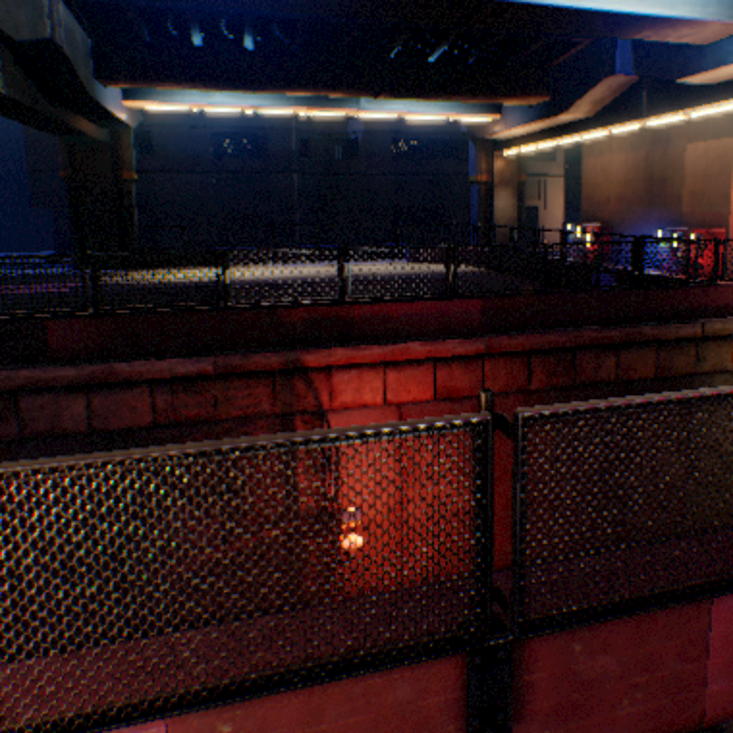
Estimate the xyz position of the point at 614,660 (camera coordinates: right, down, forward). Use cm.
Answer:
(144, 166, 360)

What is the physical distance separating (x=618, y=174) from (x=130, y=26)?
23.9 m

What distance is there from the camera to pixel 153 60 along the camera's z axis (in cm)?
2194

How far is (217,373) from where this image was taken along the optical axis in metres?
13.2

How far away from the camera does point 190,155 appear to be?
139 ft

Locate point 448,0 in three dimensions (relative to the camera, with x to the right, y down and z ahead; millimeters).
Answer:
(1857, -8290, 13033)

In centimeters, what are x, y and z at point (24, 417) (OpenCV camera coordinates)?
(-656, 88, 1293)

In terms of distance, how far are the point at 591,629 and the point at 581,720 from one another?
1.86 ft

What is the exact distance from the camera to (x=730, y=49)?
15.0 metres

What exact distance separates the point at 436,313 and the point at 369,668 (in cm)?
1159

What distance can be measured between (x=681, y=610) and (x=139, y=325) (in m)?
11.7

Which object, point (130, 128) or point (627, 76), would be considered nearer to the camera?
point (627, 76)

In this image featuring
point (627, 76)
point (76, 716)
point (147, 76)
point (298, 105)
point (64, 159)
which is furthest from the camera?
point (64, 159)

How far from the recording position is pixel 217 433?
45.1 feet

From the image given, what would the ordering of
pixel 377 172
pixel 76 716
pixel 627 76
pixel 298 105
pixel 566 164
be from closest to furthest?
pixel 76 716
pixel 627 76
pixel 298 105
pixel 377 172
pixel 566 164

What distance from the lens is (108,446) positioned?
44.0ft

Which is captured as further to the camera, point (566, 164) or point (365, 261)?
point (566, 164)

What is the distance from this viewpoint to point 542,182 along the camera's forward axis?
47606mm

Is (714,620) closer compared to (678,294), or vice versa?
(714,620)

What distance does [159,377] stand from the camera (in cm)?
1303

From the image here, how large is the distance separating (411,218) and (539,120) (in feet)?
78.6

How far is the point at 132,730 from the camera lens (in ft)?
10.2

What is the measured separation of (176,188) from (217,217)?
3199mm
